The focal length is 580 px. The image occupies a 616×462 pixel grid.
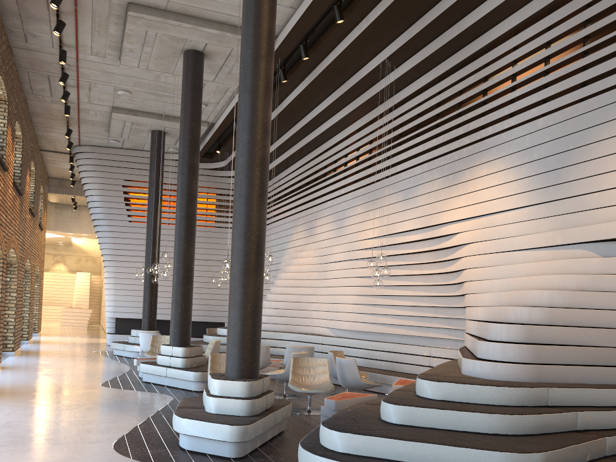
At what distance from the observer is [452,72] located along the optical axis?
9.34 m

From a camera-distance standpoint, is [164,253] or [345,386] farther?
[164,253]

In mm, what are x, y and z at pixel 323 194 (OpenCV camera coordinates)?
(359, -840, 13673)

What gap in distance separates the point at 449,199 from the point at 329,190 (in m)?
4.78

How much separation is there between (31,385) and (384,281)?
6411mm

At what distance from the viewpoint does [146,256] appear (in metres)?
15.4

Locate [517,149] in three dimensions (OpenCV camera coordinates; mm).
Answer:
(2653, -1024, 7552)

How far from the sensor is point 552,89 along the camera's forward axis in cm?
711

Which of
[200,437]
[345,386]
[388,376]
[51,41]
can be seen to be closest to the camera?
[200,437]

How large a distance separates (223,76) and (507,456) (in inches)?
384

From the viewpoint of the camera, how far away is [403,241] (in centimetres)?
1008

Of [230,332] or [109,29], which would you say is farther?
[109,29]

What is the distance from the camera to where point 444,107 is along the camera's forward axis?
30.8 feet

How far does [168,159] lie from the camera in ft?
61.0

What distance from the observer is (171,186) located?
18.7 m

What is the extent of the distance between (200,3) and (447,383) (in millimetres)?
7243

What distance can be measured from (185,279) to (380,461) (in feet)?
22.1

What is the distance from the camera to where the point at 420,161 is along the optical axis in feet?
32.0

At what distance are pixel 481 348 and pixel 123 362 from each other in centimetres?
1027

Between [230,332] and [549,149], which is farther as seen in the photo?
[549,149]

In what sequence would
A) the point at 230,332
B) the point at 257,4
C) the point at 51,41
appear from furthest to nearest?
the point at 51,41 → the point at 257,4 → the point at 230,332

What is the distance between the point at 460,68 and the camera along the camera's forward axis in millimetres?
9181

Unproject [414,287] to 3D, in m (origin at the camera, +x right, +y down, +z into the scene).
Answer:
(1.88, 0.99, 10.22)
